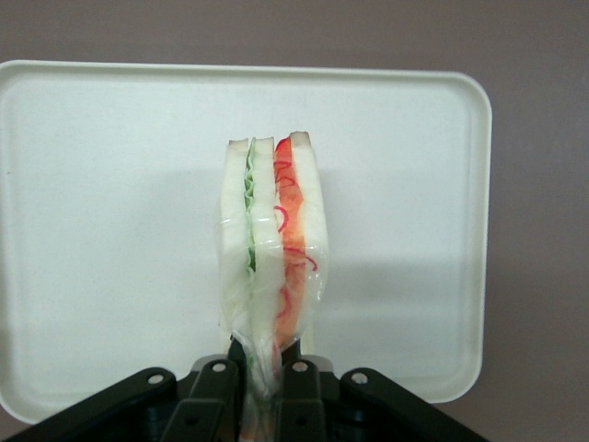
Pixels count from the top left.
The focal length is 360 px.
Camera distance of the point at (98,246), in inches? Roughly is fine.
11 in
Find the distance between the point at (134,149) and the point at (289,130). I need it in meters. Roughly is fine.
0.12 m
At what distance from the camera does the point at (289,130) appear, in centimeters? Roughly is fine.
28 cm
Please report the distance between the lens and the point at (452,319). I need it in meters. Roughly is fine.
0.30 m
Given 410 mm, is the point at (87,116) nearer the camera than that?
Yes
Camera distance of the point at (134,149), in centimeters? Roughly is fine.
27 cm
